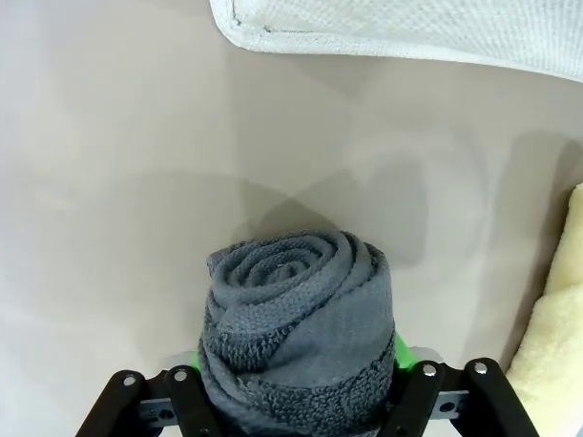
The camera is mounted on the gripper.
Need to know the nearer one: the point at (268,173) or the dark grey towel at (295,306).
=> Looks like the dark grey towel at (295,306).
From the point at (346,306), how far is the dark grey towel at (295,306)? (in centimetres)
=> Around 1.5 centimetres, point to point.
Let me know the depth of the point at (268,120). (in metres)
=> I'd say 0.128 metres.
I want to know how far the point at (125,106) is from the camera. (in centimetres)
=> 11.6 centimetres or so.
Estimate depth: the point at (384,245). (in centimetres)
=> The point at (384,245) sits about 15.5 centimetres away.
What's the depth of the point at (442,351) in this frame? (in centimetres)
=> I'd estimate 18.9 centimetres.
